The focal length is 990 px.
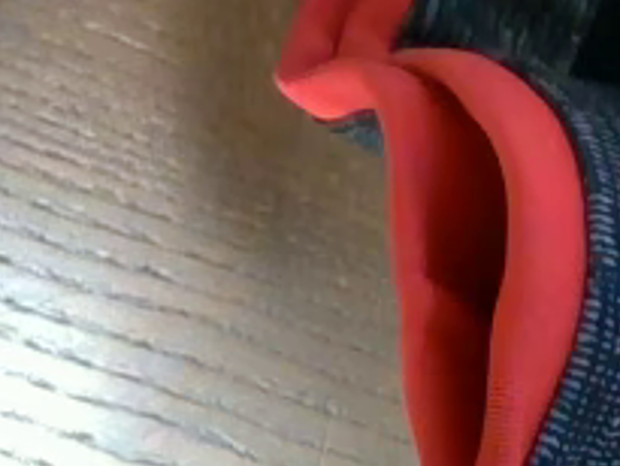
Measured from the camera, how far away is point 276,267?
0.197 meters

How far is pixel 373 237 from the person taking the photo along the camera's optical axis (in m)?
0.198

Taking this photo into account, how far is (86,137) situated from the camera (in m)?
0.188

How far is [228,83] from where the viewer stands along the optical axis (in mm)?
189

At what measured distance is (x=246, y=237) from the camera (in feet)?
0.640

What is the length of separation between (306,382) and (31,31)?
8.3cm

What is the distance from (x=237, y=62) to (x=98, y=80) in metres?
0.025

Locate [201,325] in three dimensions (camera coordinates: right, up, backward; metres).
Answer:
(-0.020, -0.018, -0.197)

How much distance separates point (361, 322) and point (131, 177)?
0.053 meters

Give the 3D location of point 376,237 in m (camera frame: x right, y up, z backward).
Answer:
(0.014, -0.001, -0.198)

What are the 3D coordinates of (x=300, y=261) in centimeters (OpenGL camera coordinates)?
(-0.1, -0.6, -19.7)

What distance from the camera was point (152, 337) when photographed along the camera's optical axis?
0.196m

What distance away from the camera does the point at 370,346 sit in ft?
0.661

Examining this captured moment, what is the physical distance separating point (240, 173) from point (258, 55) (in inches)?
0.89

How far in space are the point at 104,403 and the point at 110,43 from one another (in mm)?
68

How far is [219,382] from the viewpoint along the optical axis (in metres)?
0.199

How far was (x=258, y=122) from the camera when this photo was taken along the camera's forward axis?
19.1cm

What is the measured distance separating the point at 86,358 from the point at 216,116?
2.04 inches
